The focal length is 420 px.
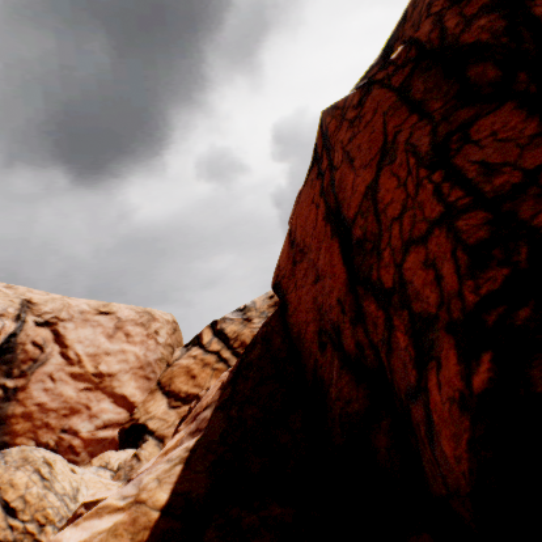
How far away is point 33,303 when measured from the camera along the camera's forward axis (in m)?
37.2

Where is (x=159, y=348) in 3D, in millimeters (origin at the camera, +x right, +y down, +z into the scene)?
(-11334, 7865, 41068)

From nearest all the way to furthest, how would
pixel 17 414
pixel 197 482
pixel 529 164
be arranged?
pixel 529 164, pixel 197 482, pixel 17 414

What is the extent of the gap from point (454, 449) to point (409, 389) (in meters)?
1.32

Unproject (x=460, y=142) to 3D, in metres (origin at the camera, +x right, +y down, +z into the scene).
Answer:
(3.04, -2.08, 7.14)

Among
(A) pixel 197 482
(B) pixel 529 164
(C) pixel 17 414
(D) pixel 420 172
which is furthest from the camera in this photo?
(C) pixel 17 414

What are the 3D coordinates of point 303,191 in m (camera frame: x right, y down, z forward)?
(1.00, -2.58, 13.94)

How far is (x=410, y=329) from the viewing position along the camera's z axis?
7.09m

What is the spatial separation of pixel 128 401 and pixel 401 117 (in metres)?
35.1

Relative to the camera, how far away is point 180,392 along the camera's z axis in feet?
120

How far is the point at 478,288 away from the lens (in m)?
5.69

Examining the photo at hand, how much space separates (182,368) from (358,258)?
107 feet

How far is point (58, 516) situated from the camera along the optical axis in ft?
68.0

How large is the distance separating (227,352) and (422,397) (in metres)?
32.9

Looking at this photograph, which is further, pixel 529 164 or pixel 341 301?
pixel 341 301

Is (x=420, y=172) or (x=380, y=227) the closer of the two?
(x=420, y=172)

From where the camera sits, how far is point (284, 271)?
14.0 m

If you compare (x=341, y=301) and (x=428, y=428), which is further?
(x=341, y=301)

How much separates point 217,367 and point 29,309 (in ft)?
59.1

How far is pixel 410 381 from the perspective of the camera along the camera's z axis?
6841mm

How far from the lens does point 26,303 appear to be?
121ft

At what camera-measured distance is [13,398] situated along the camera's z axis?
32531 millimetres

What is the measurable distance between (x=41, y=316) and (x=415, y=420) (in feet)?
125
